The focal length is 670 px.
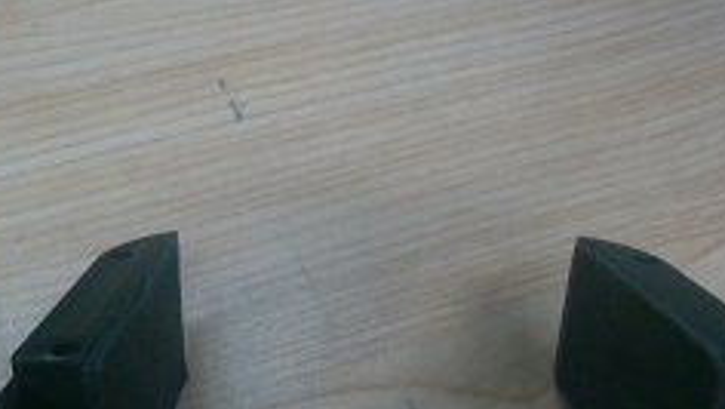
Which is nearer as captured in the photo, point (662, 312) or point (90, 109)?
point (662, 312)

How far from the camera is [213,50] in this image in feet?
0.476

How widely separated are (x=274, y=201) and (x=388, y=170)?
23 mm

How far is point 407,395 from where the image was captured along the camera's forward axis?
0.107m

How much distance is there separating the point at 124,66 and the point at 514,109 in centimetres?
8.2

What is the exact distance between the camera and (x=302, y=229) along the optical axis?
0.122m

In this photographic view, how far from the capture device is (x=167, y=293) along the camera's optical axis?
0.287 feet

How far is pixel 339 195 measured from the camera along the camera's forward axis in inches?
4.99

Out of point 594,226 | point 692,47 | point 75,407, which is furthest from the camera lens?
point 692,47

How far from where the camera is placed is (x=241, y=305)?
113 millimetres

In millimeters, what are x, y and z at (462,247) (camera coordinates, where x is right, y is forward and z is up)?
(18, 122, -8)

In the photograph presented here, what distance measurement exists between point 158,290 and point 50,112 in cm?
6.8

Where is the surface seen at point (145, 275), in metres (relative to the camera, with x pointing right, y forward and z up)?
(-0.027, 0.082, -0.009)

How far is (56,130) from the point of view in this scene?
131 millimetres

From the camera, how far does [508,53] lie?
0.150 metres

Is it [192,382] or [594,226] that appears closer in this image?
[192,382]

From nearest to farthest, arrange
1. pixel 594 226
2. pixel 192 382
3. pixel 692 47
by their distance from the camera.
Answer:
pixel 192 382
pixel 594 226
pixel 692 47

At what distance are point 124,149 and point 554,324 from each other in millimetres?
87

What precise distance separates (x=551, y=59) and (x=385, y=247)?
6.0cm

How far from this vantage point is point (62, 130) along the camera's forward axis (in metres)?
0.131

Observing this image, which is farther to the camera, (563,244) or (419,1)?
(419,1)

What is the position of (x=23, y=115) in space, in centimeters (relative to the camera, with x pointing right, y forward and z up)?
(-6.9, 13.3, 1.8)

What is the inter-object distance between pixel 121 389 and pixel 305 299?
1.84 inches
